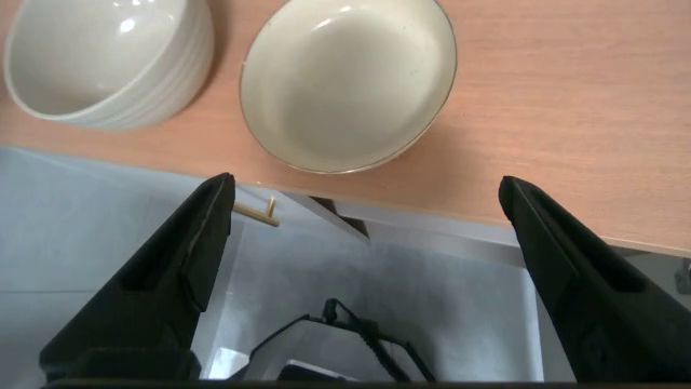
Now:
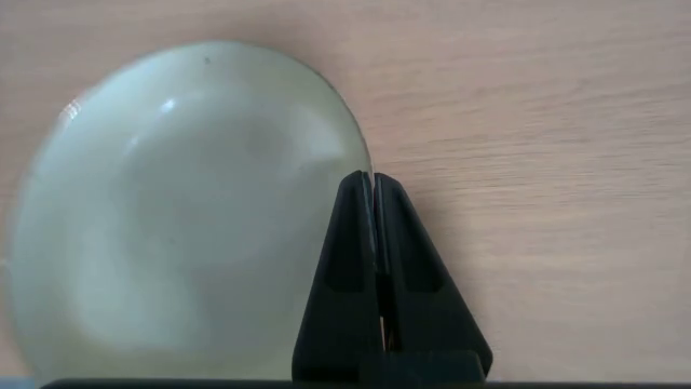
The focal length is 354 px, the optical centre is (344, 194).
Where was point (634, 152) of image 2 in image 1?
[640, 96]
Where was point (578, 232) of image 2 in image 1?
[579, 142]
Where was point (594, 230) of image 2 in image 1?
[591, 142]
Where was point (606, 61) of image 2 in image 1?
[643, 27]
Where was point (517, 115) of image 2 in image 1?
[560, 61]
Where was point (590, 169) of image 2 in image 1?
[602, 103]
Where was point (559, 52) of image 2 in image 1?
[607, 17]
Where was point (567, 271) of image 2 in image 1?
[563, 164]
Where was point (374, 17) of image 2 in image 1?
out of view
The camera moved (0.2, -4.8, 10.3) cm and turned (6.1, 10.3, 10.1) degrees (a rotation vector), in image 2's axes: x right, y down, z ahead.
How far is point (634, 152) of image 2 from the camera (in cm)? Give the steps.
Match in image 1: (640, 96)
Lens distortion: small
Without the rotation = (640, 96) rotated by (-6.1, -10.3, -10.1) degrees = (524, 106)
Shift in x = 524 - 634 = -110 px
Pixels from centre = 524 - 344 = 180 px
Depth = (focal length * move right - pixels from centre * move ahead) / shift = (354 * 0.2 - 180 * 10.3) / (-110) = (70.8 - 1854) / (-110) = -1783.2 / (-110) = 16.2 cm
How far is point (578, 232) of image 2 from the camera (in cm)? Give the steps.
Match in image 1: (579, 142)
Lens distortion: small
Without the rotation = (579, 142) rotated by (-6.1, -10.3, -10.1) degrees = (486, 152)
Shift in x = 486 - 578 = -92 px
Pixels from centre = 486 - 344 = 142 px
Depth = (focal length * move right - pixels from centre * move ahead) / shift = (354 * 0.2 - 142 * 10.3) / (-92) = (70.8 - 1462.6) / (-92) = -1391.8 / (-92) = 15.1 cm
